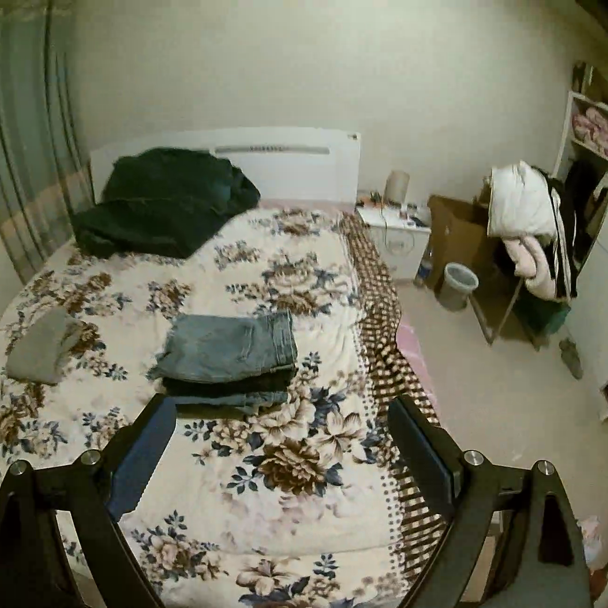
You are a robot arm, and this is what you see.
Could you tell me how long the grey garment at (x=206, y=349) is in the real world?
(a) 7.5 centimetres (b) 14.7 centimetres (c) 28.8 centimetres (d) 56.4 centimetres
c
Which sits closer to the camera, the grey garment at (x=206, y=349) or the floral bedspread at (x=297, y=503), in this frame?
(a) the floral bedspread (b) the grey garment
a
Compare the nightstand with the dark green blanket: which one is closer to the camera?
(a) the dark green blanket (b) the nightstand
a
